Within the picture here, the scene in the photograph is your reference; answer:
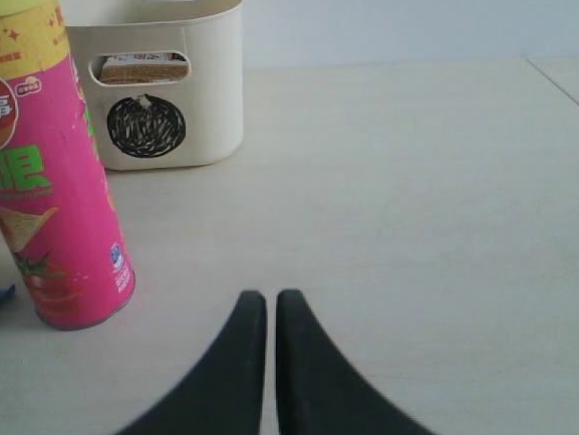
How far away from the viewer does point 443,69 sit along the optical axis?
2.066 feet

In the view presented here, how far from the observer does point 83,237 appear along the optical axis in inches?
11.50

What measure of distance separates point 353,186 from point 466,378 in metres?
0.194

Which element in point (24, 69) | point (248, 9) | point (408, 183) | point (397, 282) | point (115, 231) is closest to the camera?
point (24, 69)

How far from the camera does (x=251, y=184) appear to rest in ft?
1.463

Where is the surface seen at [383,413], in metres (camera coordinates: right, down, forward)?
(0.013, 0.027, 0.071)

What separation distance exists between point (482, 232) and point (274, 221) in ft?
0.533

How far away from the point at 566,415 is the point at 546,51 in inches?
20.60

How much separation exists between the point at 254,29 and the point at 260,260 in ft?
1.199

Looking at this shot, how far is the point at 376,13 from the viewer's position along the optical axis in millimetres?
608

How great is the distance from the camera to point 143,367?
0.303m

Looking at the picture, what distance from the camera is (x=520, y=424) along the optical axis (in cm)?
27.4

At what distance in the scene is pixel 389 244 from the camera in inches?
15.02

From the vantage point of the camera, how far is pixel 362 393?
7.7 centimetres

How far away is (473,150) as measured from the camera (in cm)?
48.3

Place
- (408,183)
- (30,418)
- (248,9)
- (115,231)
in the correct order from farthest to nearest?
(248,9) → (408,183) → (115,231) → (30,418)

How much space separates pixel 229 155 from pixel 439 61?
339 mm

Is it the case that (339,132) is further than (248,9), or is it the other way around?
(248,9)

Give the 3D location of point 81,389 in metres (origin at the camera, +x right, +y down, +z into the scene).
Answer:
(-0.121, 0.099, 0.293)

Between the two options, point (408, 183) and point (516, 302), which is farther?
point (408, 183)

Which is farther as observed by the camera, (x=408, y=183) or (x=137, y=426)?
(x=408, y=183)

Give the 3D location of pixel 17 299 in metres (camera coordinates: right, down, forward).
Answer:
(-0.189, 0.057, 0.346)
